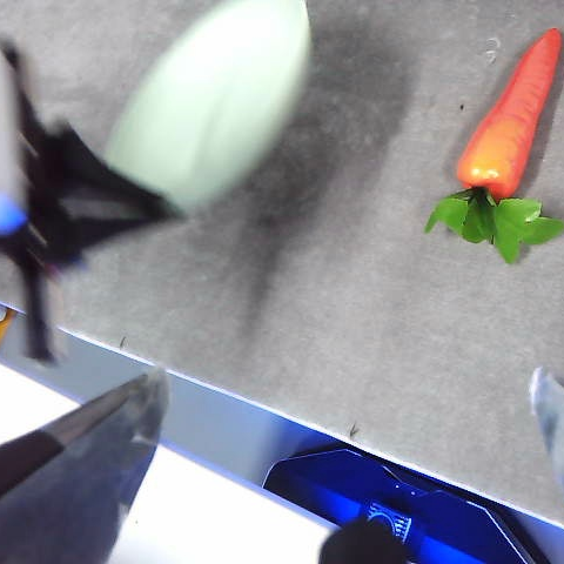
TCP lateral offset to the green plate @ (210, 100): Left 103 millimeters
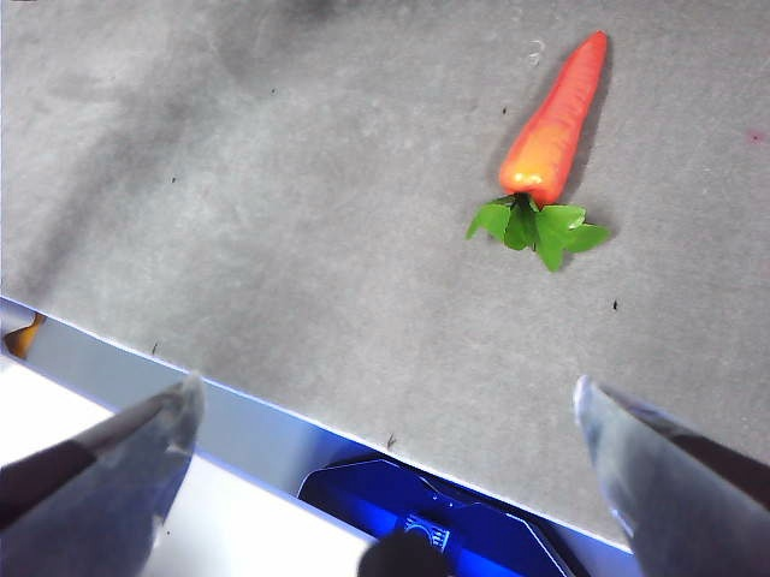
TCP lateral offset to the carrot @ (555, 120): Right 105 millimeters
